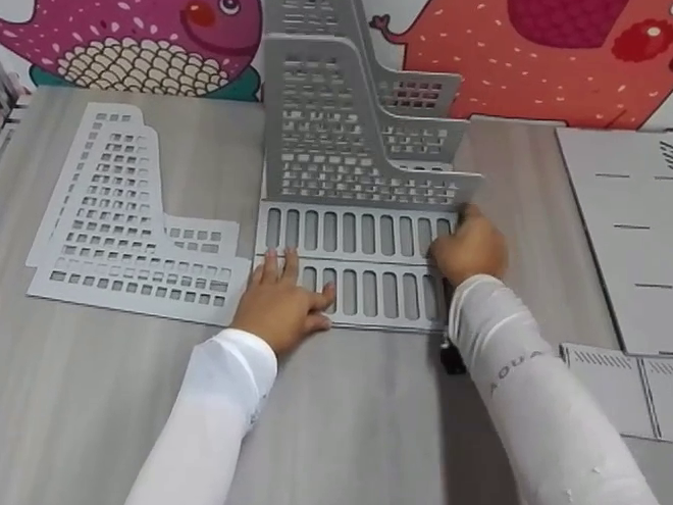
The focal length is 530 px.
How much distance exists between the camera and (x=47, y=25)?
0.657 metres

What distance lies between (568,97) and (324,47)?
0.439 metres

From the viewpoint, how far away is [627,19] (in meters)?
0.647

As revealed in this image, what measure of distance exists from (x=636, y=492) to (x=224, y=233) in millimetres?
465

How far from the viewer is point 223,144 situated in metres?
0.729

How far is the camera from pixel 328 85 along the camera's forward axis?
50.2 centimetres

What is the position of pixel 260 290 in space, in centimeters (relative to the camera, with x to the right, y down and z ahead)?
(-8.1, 4.0, 55.7)

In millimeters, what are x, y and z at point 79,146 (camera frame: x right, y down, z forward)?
(-359, -147, 697)

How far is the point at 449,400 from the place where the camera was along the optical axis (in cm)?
59.6

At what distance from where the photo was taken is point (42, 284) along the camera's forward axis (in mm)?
598

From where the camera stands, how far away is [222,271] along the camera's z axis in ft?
2.066

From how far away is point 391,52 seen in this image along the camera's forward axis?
27.19 inches

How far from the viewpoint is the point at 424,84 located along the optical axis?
0.731 meters

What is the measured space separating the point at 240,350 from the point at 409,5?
449mm

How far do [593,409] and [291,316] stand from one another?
0.262 m

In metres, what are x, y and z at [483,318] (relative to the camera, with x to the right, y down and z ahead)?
(0.135, 0.060, 0.523)

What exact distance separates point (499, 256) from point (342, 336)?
198 mm
